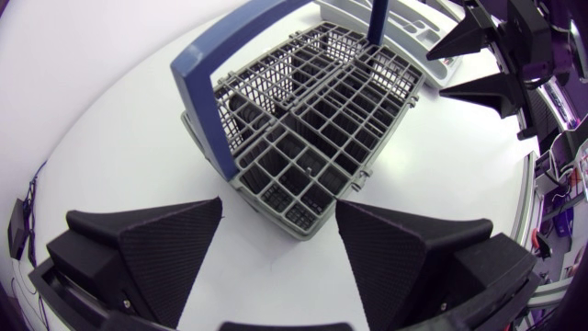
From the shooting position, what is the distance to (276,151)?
0.155m

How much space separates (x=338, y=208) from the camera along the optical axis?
102 millimetres

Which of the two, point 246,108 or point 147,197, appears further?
point 147,197

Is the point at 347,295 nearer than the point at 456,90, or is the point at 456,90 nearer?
the point at 456,90

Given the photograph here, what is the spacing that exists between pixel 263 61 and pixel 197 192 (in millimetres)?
186

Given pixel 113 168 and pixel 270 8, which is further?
pixel 113 168

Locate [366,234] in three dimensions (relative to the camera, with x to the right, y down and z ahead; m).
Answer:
(0.030, 0.031, 0.069)

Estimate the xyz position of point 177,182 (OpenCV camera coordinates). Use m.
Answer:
(-0.153, 0.046, 0.266)

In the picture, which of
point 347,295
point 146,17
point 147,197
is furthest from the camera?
point 146,17

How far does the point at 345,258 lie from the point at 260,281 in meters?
0.103

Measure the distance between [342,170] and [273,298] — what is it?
0.569 feet

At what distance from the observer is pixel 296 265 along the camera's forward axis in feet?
0.699

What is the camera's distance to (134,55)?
0.404 m

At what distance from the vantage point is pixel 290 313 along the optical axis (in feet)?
0.605

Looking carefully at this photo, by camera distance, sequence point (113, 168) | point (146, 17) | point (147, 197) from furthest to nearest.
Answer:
point (146, 17), point (113, 168), point (147, 197)

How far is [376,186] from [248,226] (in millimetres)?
170

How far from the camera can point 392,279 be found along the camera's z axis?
0.155ft

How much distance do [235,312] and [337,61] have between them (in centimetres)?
30.3

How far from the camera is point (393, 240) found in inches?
1.97

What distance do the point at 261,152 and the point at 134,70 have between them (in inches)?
19.51

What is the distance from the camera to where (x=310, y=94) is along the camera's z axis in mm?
170

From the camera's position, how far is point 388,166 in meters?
0.264

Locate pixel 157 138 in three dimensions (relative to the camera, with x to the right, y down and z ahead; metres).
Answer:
(-0.215, -0.020, 0.303)
